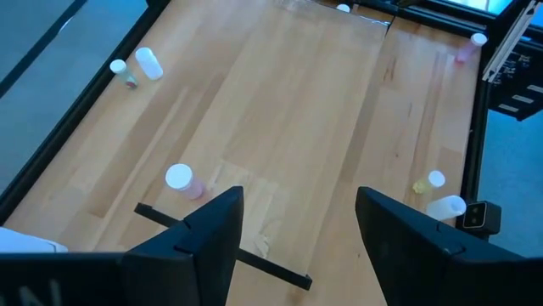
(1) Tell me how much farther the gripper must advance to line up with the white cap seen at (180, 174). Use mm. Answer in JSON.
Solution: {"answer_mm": 158}
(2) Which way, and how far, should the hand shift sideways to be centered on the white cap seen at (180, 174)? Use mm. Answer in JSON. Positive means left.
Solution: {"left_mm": 106}
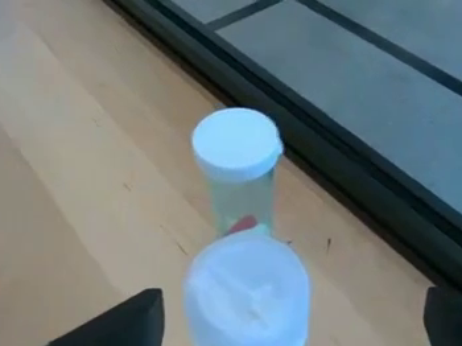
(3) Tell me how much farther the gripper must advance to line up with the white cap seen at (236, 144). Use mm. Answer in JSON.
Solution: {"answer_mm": 34}
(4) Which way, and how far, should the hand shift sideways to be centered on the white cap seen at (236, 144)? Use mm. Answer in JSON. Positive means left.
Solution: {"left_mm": 19}
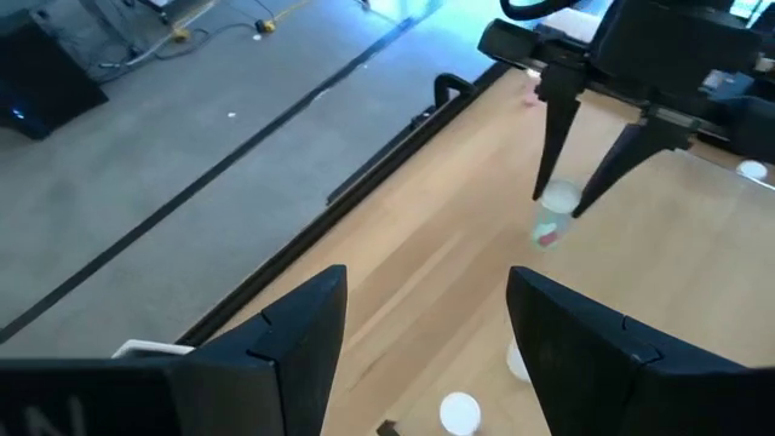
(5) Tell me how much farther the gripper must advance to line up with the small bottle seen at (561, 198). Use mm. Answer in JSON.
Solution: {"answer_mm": 160}
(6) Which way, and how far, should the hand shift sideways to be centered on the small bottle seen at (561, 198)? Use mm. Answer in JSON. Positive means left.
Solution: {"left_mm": -105}
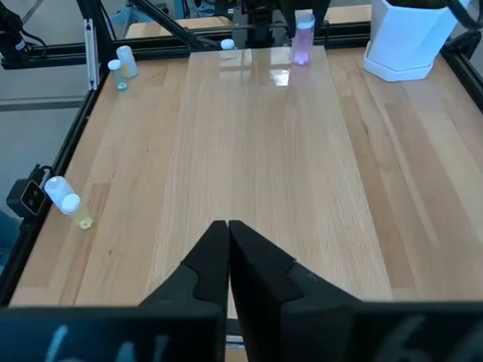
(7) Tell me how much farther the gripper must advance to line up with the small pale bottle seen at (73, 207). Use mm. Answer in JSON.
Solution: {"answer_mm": 317}
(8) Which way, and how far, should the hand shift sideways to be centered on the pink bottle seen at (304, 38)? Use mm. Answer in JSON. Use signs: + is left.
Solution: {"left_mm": -119}
